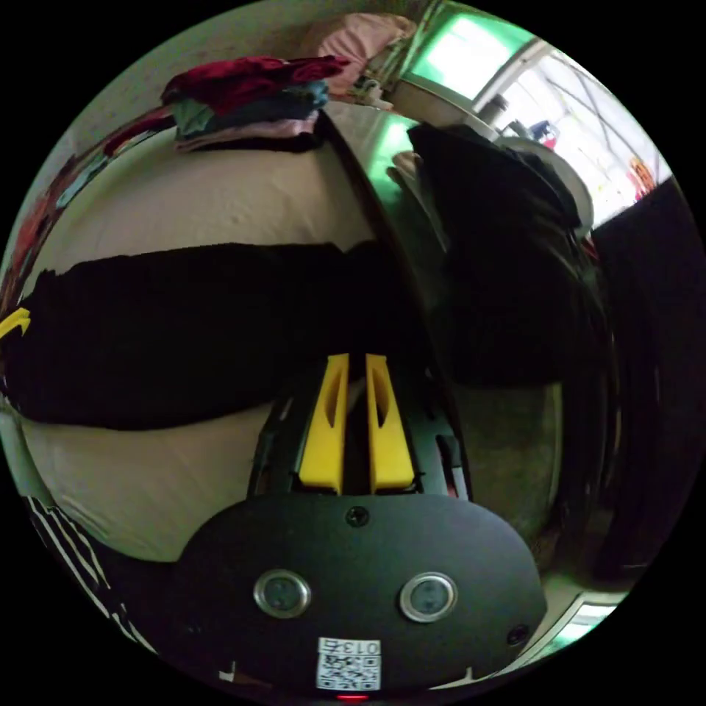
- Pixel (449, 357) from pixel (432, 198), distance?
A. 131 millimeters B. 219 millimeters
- B
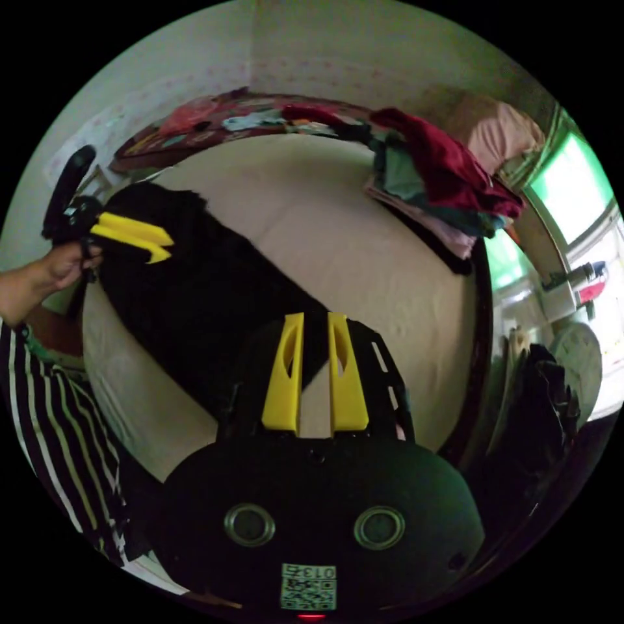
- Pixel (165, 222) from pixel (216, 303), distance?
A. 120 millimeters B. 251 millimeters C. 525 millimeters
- B
